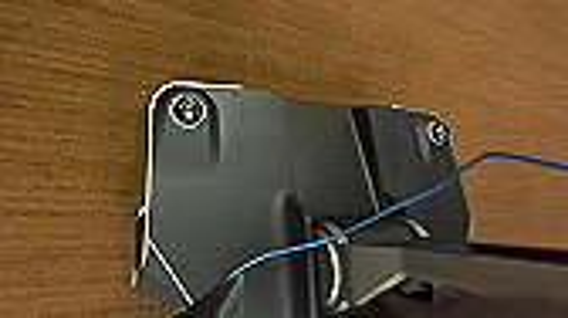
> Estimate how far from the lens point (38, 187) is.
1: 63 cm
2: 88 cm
1: 63 cm
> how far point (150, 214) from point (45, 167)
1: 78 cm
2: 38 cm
2: 38 cm
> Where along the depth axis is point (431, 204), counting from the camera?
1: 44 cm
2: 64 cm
2: 64 cm
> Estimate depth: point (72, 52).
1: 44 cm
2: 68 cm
2: 68 cm
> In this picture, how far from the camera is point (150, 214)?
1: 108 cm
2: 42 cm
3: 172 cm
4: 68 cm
2: 42 cm
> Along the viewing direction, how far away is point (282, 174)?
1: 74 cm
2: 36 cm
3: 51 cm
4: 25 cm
3: 51 cm
